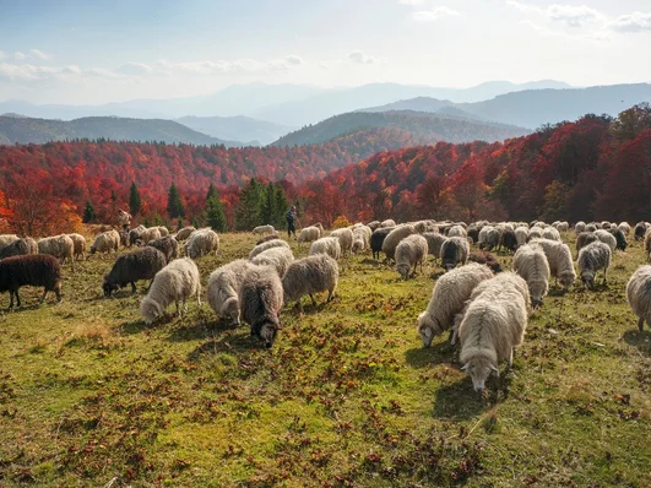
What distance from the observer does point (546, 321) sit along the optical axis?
13155 mm

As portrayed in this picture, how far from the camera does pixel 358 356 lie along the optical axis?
1083 cm

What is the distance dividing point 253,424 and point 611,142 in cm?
7503

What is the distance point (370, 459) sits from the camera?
6.91 meters

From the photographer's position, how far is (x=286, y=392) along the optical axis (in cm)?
899

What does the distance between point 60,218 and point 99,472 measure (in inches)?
2093

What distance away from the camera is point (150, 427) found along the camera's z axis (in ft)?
25.2

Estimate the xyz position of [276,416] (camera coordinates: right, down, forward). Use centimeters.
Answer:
(-100, 351, 815)

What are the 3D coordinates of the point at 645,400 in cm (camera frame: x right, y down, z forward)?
(674, 329, 856)

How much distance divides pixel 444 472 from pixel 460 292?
19.3ft

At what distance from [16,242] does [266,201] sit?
48.6 metres

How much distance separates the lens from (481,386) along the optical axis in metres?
8.71

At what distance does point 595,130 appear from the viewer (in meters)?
69.4

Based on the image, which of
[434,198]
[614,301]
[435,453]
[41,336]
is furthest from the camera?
[434,198]

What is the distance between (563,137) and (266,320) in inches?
2979

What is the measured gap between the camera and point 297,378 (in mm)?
9668

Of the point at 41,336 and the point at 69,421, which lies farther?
the point at 41,336

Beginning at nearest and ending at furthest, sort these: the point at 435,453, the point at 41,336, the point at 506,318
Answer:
the point at 435,453
the point at 506,318
the point at 41,336

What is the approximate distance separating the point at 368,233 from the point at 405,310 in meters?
14.5

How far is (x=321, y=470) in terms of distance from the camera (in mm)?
6741

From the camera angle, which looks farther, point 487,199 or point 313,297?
point 487,199

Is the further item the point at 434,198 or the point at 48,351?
the point at 434,198

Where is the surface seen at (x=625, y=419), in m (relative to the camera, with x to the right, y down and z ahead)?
(5.89, 3.45, 7.97)
